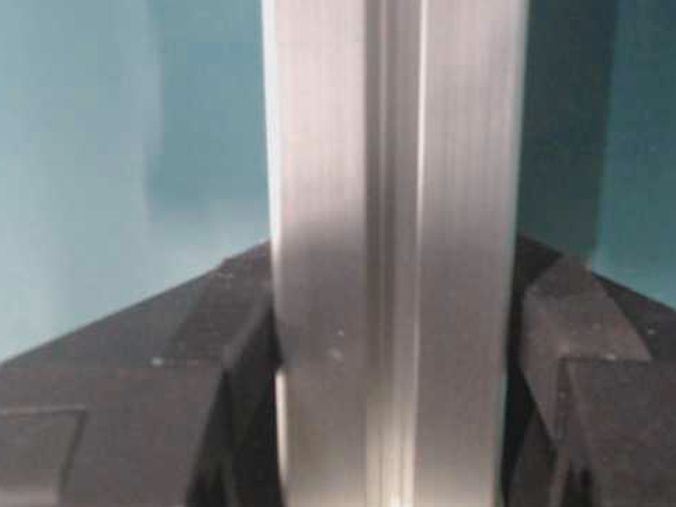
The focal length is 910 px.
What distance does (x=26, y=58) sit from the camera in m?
0.160

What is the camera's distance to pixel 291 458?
124mm

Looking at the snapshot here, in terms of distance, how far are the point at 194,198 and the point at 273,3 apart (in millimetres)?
66

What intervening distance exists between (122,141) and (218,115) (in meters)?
0.018

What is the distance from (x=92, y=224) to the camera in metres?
0.170

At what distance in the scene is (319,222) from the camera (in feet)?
0.372

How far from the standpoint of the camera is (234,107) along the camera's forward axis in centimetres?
16.0

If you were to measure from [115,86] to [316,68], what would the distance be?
2.52 inches

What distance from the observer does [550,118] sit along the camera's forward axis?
0.519 feet

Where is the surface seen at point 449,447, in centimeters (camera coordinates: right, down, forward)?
(1.5, 2.6, 12.2)

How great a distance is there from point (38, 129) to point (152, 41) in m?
0.027

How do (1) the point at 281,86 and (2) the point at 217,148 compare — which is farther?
(2) the point at 217,148

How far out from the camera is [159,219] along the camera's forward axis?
0.169 m

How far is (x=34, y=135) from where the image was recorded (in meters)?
0.165

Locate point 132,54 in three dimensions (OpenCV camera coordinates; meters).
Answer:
(-0.035, -0.034, 0.158)

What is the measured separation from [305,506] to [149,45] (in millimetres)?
82

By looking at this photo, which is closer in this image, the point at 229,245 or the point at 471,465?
the point at 471,465

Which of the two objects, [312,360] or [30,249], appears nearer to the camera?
[312,360]

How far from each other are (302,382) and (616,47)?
8.0cm

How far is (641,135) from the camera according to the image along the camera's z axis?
0.518ft

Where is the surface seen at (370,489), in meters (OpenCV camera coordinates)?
(0.004, 0.032, 0.126)
